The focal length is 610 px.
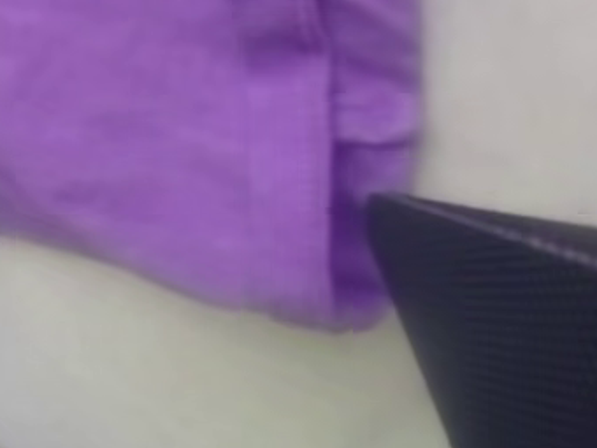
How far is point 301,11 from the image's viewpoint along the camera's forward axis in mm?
115

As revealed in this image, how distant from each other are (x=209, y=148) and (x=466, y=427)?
8.7 cm

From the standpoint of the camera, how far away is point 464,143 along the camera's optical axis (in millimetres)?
126

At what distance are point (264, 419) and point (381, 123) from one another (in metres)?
0.127

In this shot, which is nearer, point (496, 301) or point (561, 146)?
point (496, 301)

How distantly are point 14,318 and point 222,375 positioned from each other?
3.82 inches

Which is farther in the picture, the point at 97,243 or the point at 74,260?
the point at 74,260

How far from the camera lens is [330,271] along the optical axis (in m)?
0.144

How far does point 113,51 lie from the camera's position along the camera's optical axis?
13.6 cm

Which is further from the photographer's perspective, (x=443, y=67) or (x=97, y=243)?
(x=97, y=243)

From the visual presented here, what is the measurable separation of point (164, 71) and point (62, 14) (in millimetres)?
31

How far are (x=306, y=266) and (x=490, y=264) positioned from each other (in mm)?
70

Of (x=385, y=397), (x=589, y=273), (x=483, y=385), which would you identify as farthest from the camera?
(x=385, y=397)

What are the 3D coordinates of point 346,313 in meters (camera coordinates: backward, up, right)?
(-0.158, -0.024, 0.013)

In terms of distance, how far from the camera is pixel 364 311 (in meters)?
0.157

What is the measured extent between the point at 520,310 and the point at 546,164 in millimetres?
60

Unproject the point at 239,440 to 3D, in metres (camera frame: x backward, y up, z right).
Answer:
(-0.225, -0.085, -0.019)

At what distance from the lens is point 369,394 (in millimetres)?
184

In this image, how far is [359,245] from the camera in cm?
14.5

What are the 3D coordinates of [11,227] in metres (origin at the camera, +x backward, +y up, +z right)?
(-0.179, -0.005, -0.091)

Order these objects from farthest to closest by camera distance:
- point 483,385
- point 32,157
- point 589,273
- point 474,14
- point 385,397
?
point 385,397, point 32,157, point 474,14, point 483,385, point 589,273

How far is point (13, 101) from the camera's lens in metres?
0.150

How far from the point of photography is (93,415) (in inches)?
10.17
